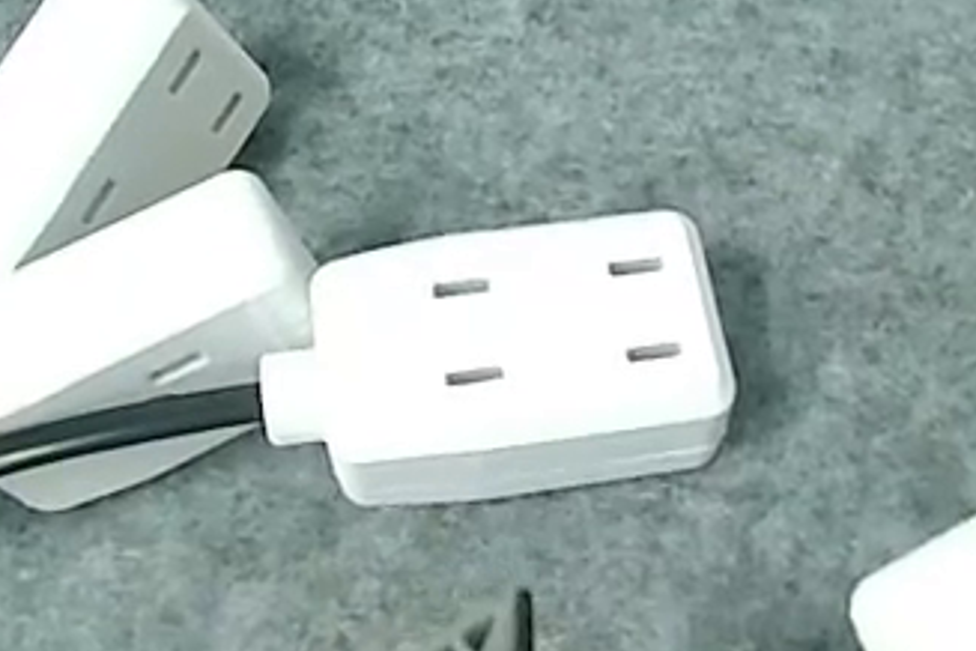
the white plug at (541, 356) grasp width (inches) = 1.3
true length of the white plug at (541, 356) (inches) = 2.3
spatial distance the white plug at (541, 356) to the white connector at (123, 97) (inches) = 2.9
